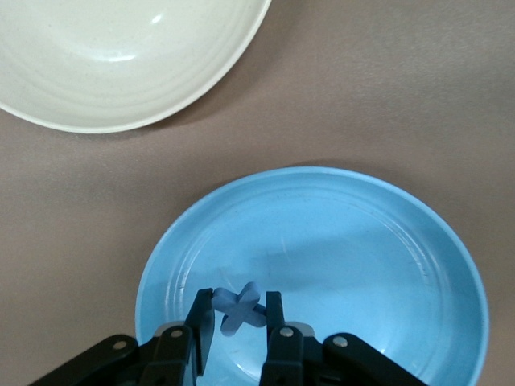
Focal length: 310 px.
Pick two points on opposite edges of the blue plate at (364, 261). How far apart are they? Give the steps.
Physical size ≈ 17.7 cm
Edges: (158, 244), (483, 291)
Size in the image = √((483 − 158)² + (291 − 244)²) = 328 px
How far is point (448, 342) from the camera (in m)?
0.185
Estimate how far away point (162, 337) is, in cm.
11.4
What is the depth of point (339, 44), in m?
0.169
